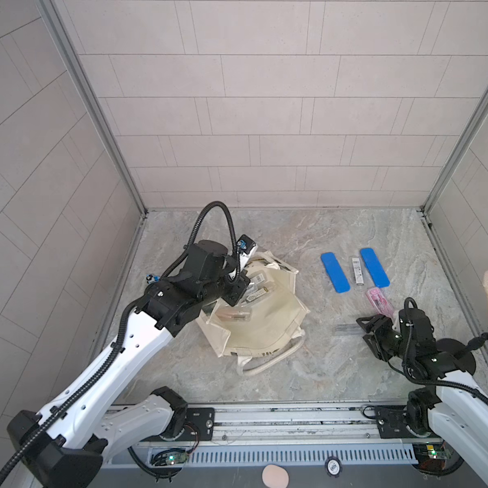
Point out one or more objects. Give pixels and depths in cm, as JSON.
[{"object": "cream canvas tote bag", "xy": [264, 329], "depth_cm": 83.2}, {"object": "clear case with pink compass", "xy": [225, 314], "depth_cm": 88.2}, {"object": "round black white button", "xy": [332, 465], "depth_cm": 68.0}]
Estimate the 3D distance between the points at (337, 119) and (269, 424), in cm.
89.8
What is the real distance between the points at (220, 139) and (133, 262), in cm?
52.1
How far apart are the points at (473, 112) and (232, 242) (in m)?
0.88
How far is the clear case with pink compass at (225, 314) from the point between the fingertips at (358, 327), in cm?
38.4
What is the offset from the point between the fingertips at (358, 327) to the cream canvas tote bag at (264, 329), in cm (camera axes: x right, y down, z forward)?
-26.4, 0.0, -1.9
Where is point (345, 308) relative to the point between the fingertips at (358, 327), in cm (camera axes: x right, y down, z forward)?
-1.3, -3.2, 8.8
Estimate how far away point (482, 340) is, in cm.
71.8
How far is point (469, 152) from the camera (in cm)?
99.0
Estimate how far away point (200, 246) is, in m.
0.52
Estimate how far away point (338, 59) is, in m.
0.83
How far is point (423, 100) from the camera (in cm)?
91.6
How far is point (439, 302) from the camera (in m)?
0.95
